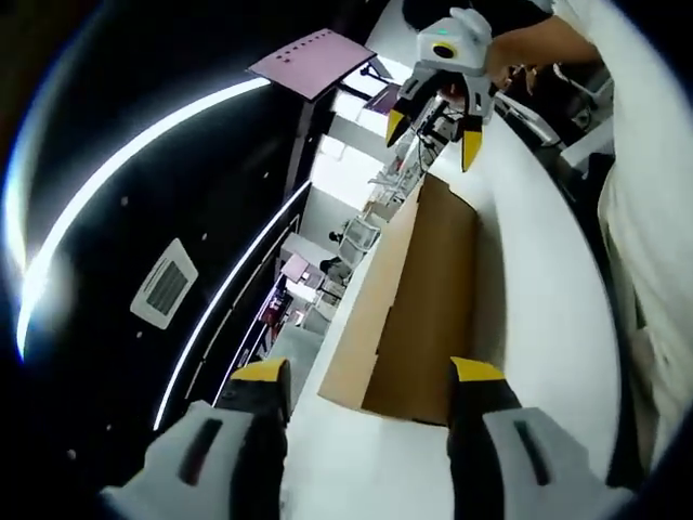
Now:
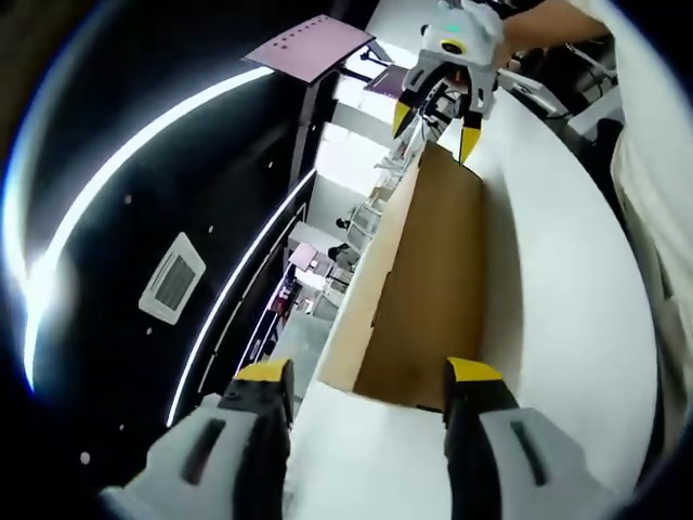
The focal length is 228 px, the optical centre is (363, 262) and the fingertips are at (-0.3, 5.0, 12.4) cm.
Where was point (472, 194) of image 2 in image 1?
[466, 225]
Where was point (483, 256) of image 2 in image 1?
[473, 282]
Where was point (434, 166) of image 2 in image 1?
[432, 199]
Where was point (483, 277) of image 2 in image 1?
[472, 302]
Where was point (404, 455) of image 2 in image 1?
[400, 464]
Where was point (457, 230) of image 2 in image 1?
[451, 260]
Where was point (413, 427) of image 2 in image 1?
[407, 439]
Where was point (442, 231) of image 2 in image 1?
[438, 262]
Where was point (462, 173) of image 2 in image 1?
[458, 205]
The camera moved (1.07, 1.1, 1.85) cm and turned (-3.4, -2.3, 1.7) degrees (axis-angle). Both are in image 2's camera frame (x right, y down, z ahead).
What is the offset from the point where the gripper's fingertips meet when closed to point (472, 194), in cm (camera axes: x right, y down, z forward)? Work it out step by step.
Match in image 1: (466, 225)
Lens distortion: too large to triangulate
Depth: about 24.6 cm
Right of the camera: about 13.3 cm
Down from the camera: about -8.3 cm
From the fingertips = (right, down, depth) - fingertips = (13.3, -8.3, 24.6) - (-0.3, 5.0, 12.4) = (13.6, -13.3, 12.2) cm
Would closing now pinch that exact spot? no
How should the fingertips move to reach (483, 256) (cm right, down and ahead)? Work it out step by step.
Match in image 1: (473, 282)
Lens distortion: small
Corrected for the turn = (473, 282) rotated by (3.4, 2.3, -1.7) degrees = (485, 265)
Disparity in y = 265 - 256 = 9 px, too small to triangulate
Depth: about 20.5 cm
Right of the camera: about 12.0 cm
Down from the camera: about -0.7 cm
From the fingertips = (right, down, depth) - fingertips = (12.0, -0.7, 20.5) - (-0.3, 5.0, 12.4) = (12.3, -5.7, 8.1) cm
Would closing now pinch that exact spot? no
